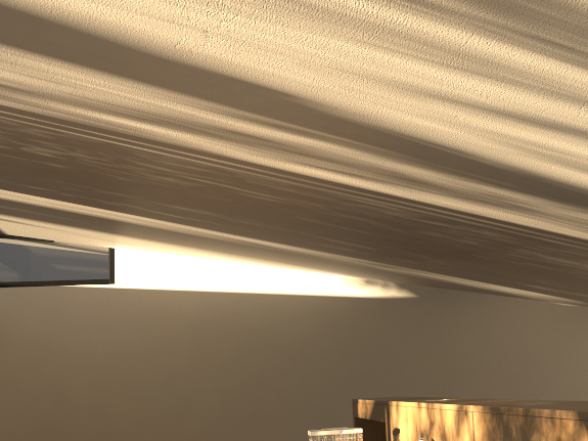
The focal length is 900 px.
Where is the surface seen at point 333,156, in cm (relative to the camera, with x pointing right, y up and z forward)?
(18, 29, 408)

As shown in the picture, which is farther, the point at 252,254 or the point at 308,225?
the point at 252,254

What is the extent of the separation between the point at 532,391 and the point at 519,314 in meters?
0.67

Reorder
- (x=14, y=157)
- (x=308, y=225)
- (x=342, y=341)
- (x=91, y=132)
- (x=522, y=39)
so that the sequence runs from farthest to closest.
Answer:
(x=342, y=341) > (x=308, y=225) > (x=14, y=157) > (x=91, y=132) > (x=522, y=39)

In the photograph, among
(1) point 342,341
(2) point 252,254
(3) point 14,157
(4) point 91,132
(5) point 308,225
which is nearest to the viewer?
(4) point 91,132

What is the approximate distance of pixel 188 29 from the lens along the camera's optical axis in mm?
2888

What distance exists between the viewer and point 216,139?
4.06 metres

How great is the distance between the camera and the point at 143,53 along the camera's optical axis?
10.3 feet

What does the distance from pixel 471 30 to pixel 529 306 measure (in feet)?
18.2

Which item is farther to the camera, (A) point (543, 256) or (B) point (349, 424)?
(B) point (349, 424)

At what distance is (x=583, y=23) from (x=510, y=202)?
2.10m

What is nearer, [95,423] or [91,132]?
[91,132]

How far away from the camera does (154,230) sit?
658cm

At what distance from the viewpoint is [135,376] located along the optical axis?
24.3ft

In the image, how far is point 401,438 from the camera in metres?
4.13

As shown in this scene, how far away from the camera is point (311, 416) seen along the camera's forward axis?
744 centimetres

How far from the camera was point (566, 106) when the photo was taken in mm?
3083

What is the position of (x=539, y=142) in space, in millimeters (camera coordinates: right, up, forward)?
(965, 307, 3503)

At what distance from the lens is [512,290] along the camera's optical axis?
734cm

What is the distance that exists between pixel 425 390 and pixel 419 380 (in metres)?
0.10

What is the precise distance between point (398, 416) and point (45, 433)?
3999 mm

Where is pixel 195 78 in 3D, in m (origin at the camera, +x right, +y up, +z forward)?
(-0.35, 0.51, 3.32)

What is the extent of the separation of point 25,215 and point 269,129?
3334 mm
